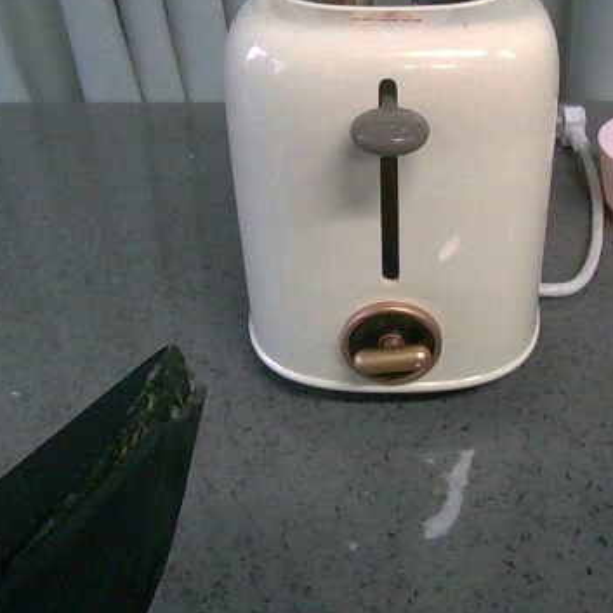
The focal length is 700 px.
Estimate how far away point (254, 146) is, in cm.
24.3
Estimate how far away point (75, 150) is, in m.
0.532
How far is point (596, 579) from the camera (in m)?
0.233
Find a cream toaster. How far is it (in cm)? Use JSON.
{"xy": [391, 122], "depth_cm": 20.7}
